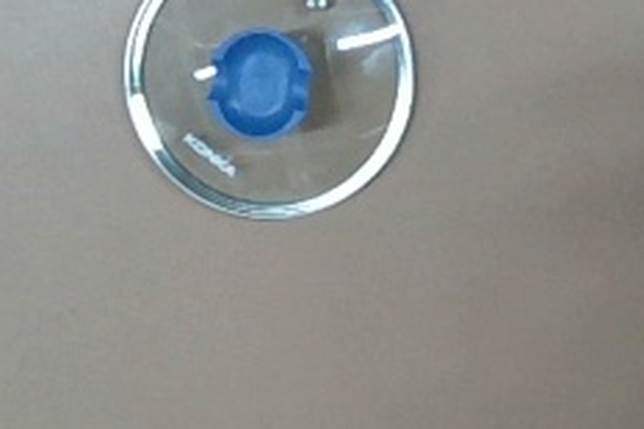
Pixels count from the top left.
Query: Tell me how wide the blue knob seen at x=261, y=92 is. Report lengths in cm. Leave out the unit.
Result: 5.4
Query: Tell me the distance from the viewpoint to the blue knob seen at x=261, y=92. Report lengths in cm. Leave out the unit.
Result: 59.6
